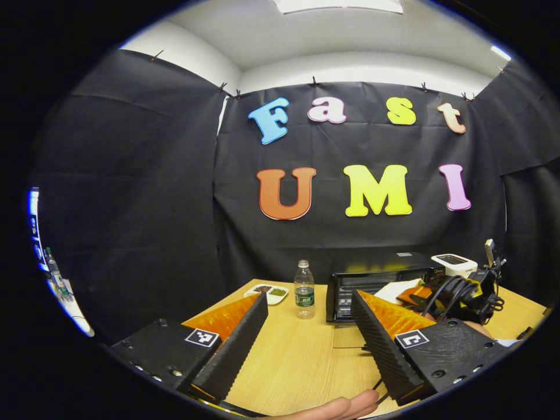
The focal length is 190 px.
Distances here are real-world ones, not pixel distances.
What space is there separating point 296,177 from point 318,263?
487 millimetres

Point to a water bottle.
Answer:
(304, 290)

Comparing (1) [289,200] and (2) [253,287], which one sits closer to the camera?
(2) [253,287]

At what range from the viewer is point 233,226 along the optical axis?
959mm

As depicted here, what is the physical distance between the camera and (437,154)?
0.69 metres

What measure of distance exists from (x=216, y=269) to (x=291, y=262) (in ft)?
1.33

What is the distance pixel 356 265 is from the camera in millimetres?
450

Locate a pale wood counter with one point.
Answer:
[293,356]

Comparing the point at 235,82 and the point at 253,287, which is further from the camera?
the point at 235,82

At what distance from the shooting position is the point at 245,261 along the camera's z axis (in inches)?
37.50

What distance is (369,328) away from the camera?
0.08 meters

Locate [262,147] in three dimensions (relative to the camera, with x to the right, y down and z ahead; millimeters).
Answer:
(-108, -388, 971)

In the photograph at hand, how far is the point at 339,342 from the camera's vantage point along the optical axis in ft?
1.07

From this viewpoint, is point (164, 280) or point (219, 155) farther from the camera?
point (219, 155)

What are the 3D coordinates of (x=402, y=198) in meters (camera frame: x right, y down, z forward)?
(0.582, -0.067, 0.756)

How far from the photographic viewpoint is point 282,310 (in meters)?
0.53

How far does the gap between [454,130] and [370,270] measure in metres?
1.10

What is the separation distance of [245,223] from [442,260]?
890 mm

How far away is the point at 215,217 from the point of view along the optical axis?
952mm
